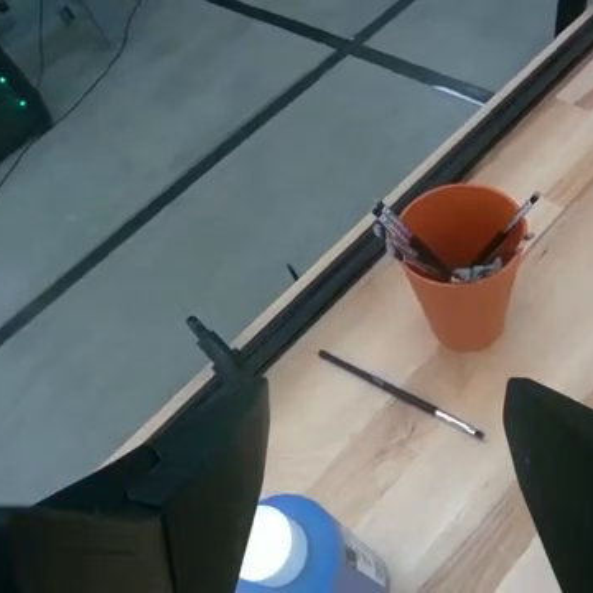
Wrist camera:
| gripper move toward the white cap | left 0.037 m, down 0.098 m, forward 0.059 m |
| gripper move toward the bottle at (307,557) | left 0.027 m, down 0.115 m, forward 0.070 m |
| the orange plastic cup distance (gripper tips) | 0.272 m |
